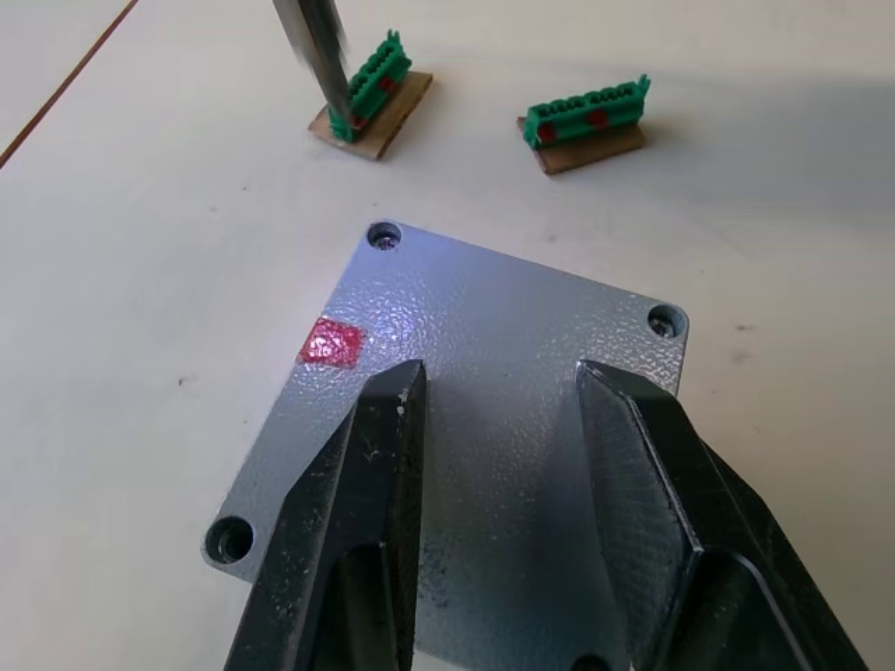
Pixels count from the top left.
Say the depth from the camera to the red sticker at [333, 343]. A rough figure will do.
Roughly 11 cm from the viewpoint.
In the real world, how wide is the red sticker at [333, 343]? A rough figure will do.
Somewhere near 1 cm.
